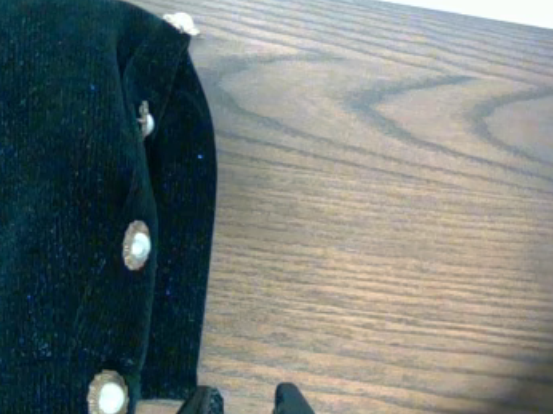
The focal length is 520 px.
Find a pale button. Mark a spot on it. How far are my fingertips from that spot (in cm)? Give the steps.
Where the fingertips would meet: at (230, 409), depth ≈ 9.5 cm
Pale button: at (138, 234), depth ≈ 24.6 cm
Forward = object depth - fingertip depth = 24.6 - 9.5 = 15.1 cm
Right of the fingertips ≈ -4.5 cm
Down from the fingertips ≈ -3.0 cm
Distance = √(forward² + right² + down²) = √(15.1² + (-4.5)² + (-3.0)²) = 16.0 cm
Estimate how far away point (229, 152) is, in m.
0.346
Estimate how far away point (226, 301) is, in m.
0.311
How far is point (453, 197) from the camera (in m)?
0.364
